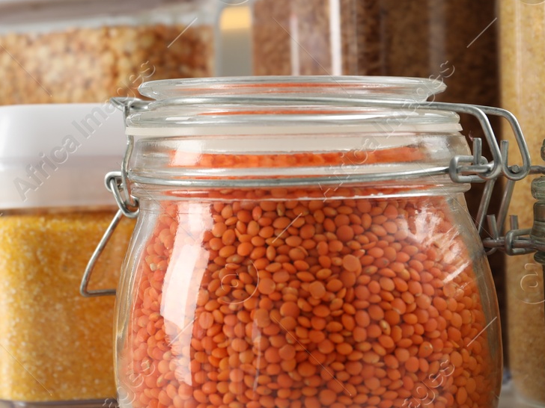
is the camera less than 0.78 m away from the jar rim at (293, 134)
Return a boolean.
true

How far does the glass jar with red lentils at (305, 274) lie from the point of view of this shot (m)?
0.461

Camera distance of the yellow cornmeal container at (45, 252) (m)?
0.554

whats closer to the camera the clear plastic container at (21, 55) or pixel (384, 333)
pixel (384, 333)

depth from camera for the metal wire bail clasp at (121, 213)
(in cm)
52.7

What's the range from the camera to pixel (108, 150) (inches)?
21.9

